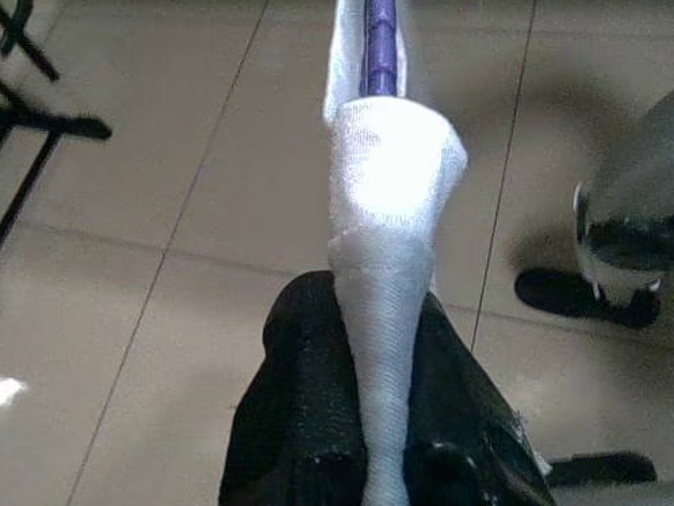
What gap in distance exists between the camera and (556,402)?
0.760m

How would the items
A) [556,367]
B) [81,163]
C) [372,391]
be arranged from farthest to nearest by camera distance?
[81,163]
[556,367]
[372,391]

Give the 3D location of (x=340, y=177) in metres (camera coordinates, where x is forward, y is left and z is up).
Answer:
(0.075, 0.000, 0.010)

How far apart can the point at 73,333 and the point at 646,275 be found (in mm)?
846

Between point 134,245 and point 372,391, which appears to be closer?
point 372,391

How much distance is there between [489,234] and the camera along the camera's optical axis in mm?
870

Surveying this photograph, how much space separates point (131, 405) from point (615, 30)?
1.043 metres

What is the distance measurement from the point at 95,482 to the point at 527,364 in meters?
0.668

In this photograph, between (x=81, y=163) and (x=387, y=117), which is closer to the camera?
(x=387, y=117)

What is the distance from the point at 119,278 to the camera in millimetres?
943

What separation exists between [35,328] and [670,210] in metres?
0.941

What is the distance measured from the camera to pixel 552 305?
0.795 metres

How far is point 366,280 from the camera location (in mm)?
67

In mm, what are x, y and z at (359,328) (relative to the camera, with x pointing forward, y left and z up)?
(66, -3, -9)

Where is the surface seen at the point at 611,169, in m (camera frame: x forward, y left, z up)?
(0.481, -0.235, 0.072)

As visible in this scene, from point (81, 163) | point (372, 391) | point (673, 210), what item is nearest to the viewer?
point (372, 391)

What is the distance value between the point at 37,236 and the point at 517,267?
0.855 m

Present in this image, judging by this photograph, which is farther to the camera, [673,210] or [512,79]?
[512,79]

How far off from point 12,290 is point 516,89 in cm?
96.4

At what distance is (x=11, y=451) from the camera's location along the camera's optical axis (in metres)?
0.855

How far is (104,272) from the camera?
95.1 centimetres

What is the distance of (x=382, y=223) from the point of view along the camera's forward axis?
0.070 metres

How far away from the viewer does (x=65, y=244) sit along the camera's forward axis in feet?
3.238
